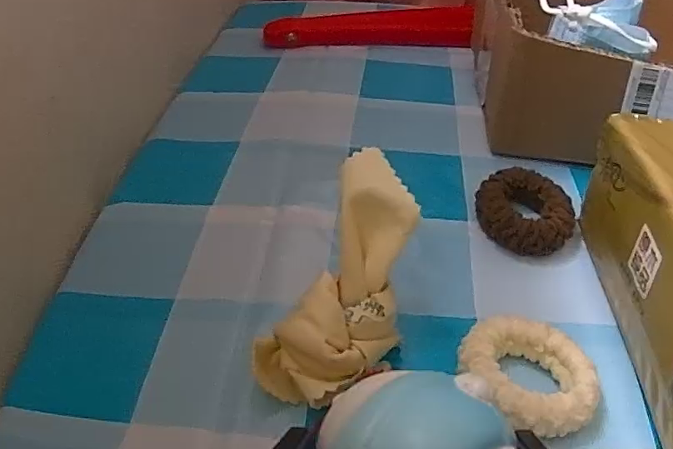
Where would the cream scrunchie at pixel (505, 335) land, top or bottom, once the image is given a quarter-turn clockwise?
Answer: Bottom.
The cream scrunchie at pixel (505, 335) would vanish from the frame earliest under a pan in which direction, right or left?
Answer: Left.
